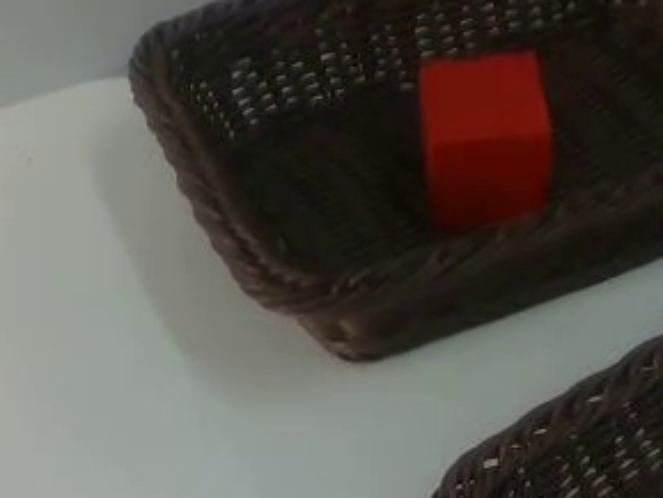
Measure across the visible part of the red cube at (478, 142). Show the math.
Physical span: about 5.1 cm
Edge pixels: (423, 149), (551, 133)
Span in pixels = sqrt((551 - 423)^2 + (149 - 133)^2) = 129 px
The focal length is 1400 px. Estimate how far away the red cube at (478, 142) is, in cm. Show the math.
Distance = focal length * physical span / span in pixels = 1400 * 5.1 / 129 = 55.3 cm
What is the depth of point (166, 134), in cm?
56.5
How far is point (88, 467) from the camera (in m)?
0.55
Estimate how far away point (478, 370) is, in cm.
57.0
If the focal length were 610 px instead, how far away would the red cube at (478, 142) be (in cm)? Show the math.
Distance = focal length * physical span / span in pixels = 610 * 5.1 / 129 = 24.1 cm
